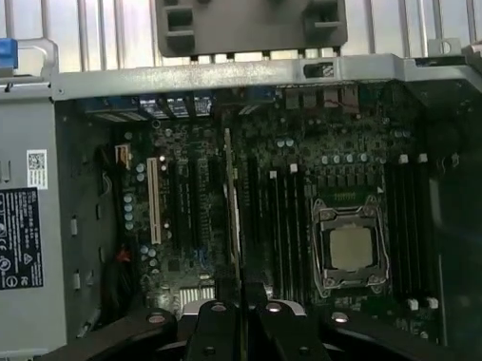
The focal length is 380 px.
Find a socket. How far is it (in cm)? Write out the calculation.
Location: (351, 245)
Opposite edges: (346, 206), (353, 287)
Size in the image = sqrt((353 - 346)^2 + (287 - 206)^2) = 81 px
True size ≈ 8.3 cm
Depth = focal length * true size / size in the image = 380 * 8.3 / 81 = 38.9 cm
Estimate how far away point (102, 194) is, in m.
0.342
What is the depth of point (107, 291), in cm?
31.6
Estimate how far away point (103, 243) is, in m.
0.337
